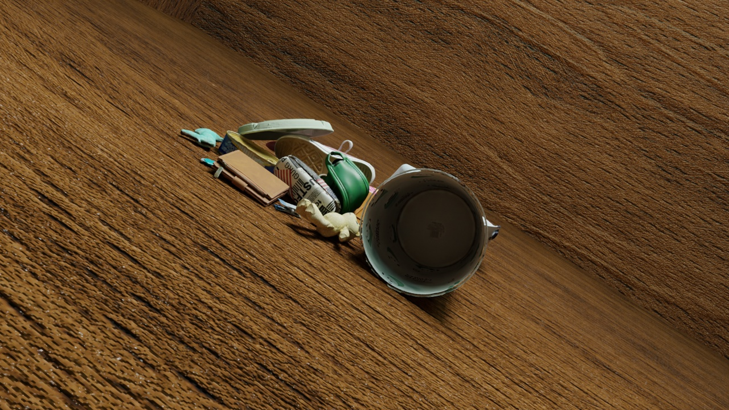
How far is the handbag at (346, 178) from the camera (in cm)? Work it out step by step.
Endpoints: (331, 151), (358, 208)
Actual size ≈ 13.3 cm
Size in the image = sqrt((358 - 331)^2 + (208 - 151)^2) = 63 px
Focal length ≈ 520 px
Distance = focal length * actual size / size in the image = 520 * 13.3 / 63 = 109.8 cm
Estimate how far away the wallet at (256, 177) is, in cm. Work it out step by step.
Endpoints: (218, 157), (283, 195)
Actual size ≈ 14.6 cm
Size in the image = sqrt((283 - 218)^2 + (195 - 157)^2) = 75 px
Distance = focal length * actual size / size in the image = 520 * 14.6 / 75 = 101.2 cm
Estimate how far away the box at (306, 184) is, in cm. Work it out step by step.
Endpoints: (279, 159), (338, 211)
Actual size ≈ 16.3 cm
Size in the image = sqrt((338 - 279)^2 + (211 - 159)^2) = 79 px
Distance = focal length * actual size / size in the image = 520 * 16.3 / 79 = 107.3 cm
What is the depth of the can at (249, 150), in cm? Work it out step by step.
Endpoints: (222, 141), (277, 160)
Actual size ≈ 12.8 cm
Size in the image = sqrt((277 - 222)^2 + (160 - 141)^2) = 58 px
Distance = focal length * actual size / size in the image = 520 * 12.8 / 58 = 114.8 cm
